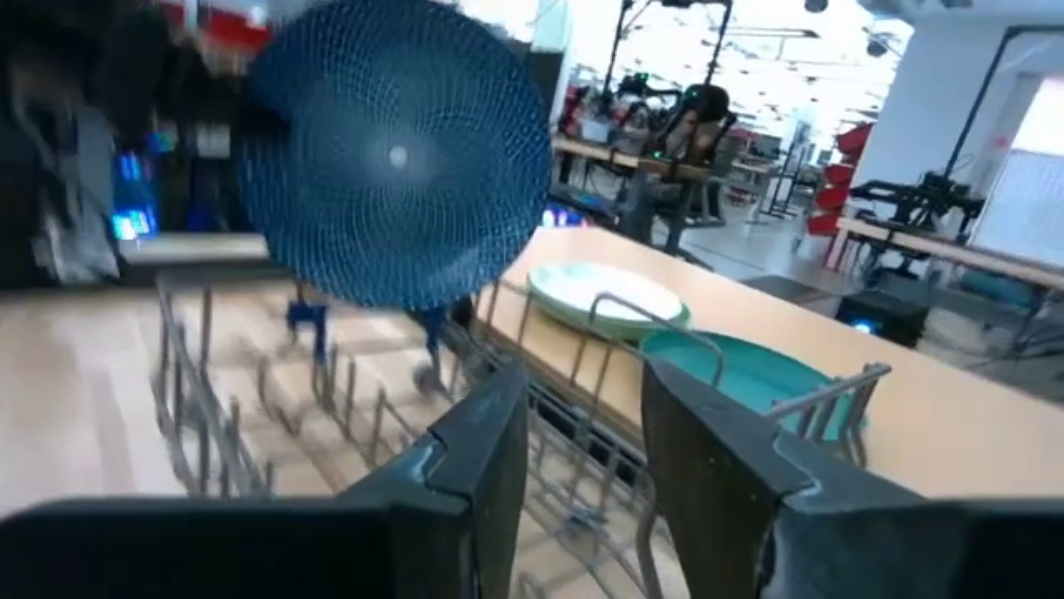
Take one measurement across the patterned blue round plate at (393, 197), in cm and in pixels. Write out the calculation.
True span ~ 21.5 cm
Opposite edges: (236, 154), (549, 154)
Span in pixels = 549 - 236 = 313 px
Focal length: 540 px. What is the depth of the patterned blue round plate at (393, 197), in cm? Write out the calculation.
Depth = focal length * true span / span in pixels = 540 * 21.5 / 313 = 37.1 cm
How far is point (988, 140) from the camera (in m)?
2.85
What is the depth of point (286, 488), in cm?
36.5
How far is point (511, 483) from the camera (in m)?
0.08
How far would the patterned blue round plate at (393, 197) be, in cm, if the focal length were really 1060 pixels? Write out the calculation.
Depth = focal length * true span / span in pixels = 1060 * 21.5 / 313 = 72.8 cm
